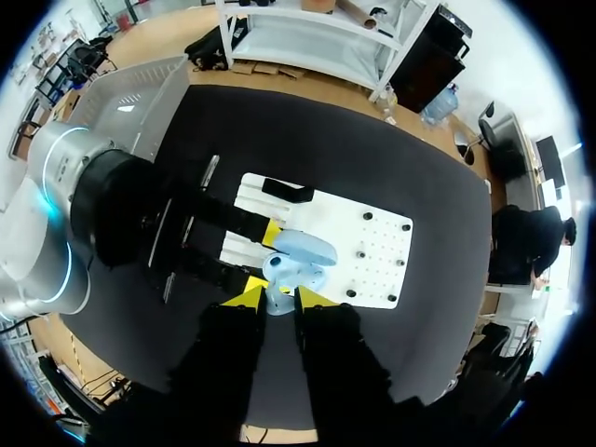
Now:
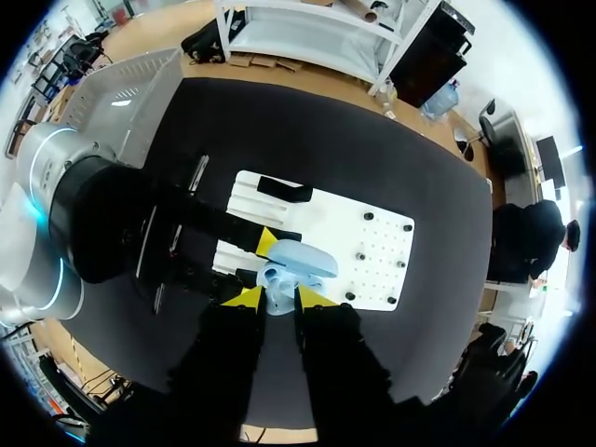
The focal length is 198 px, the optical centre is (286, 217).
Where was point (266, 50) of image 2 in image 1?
[269, 58]
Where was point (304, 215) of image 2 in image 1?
[306, 215]
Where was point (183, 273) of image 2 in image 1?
[194, 262]
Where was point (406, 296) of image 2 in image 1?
[406, 295]
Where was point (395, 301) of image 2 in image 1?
[395, 299]
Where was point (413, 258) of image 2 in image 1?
[412, 257]
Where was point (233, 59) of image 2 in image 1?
[236, 66]
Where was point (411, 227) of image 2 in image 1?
[409, 227]
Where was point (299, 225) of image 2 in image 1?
[301, 224]
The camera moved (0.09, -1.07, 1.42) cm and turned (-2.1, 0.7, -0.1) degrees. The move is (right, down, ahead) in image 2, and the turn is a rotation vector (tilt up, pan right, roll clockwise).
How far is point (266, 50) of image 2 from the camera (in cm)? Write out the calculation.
In image 1: (269, 58)
Lens distortion: too large to triangulate
Estimated depth ≈ 100.1 cm
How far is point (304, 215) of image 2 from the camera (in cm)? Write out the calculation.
In image 1: (306, 215)
Lens distortion: small
With the camera's turn undone = (306, 215) rotated by (2.1, -0.7, 0.1) degrees = (304, 208)
Disparity in y = 208 − 215 = -7 px, too small to triangulate
Estimated depth ≈ 27.0 cm
